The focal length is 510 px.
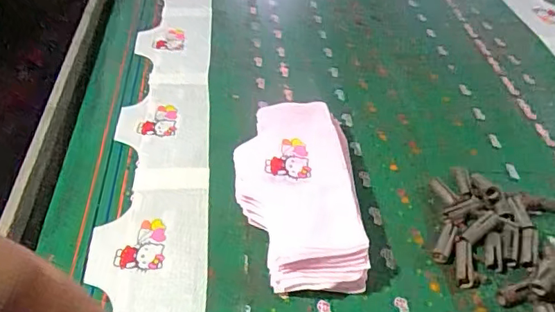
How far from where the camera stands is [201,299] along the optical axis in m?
0.644

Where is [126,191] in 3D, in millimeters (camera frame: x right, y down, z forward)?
(-228, 54, 768)

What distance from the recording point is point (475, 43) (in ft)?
3.979

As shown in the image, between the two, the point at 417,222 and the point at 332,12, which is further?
the point at 332,12

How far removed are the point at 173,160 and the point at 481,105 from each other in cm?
60.6

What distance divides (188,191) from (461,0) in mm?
1008

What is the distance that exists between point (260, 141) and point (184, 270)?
22.8 cm

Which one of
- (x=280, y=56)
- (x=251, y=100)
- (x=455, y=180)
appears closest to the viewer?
(x=455, y=180)

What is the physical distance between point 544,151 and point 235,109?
56.4 centimetres

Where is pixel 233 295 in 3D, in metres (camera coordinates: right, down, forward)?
(-0.056, 0.178, 0.651)

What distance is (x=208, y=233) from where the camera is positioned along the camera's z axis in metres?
0.720

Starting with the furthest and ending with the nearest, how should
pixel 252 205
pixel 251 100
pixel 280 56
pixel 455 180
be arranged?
pixel 280 56 > pixel 251 100 > pixel 455 180 > pixel 252 205

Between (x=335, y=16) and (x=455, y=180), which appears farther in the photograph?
(x=335, y=16)

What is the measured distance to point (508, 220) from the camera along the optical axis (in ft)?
2.483

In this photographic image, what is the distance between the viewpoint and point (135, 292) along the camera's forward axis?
644 mm

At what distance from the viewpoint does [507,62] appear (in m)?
1.183

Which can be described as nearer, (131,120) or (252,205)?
(252,205)

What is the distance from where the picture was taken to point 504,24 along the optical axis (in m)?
1.280

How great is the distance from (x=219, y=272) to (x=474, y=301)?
33.4cm

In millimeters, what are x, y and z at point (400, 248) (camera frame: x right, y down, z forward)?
(173, 131, 721)

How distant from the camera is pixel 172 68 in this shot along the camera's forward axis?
1019 millimetres

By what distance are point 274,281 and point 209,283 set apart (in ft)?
0.284

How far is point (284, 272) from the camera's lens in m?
0.642
